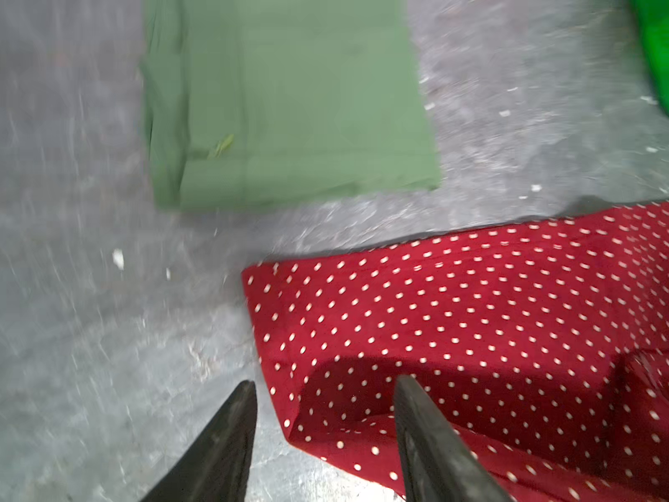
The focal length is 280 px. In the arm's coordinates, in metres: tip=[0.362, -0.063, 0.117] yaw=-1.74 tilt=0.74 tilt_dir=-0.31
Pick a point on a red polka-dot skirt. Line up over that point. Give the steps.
Red polka-dot skirt: pixel (554, 326)
Where the gripper would land: (309, 359)
Offset right in the image ≈ 0.181 m
Offset up in the image ≈ 0.018 m
Image right, in the arm's axes = (cos(yaw), sin(yaw)) = (cos(-1.74), sin(-1.74)) = (-0.168, -0.986)
Image up, in the arm's axes = (-sin(yaw), cos(yaw)) = (0.986, -0.168)
Move = offset right × image right + offset up × image up = 0.181 × (-0.168, -0.986) + 0.018 × (0.986, -0.168) = (-0.013, -0.181) m
New position = tip + move = (0.362, -0.063) + (-0.013, -0.181) = (0.349, -0.244) m
Length of the move = √((-0.013)² + (-0.181)²) = 0.181 m
Lined up already (within 0.02 m)? 0.181 ≥ 0.02, so no
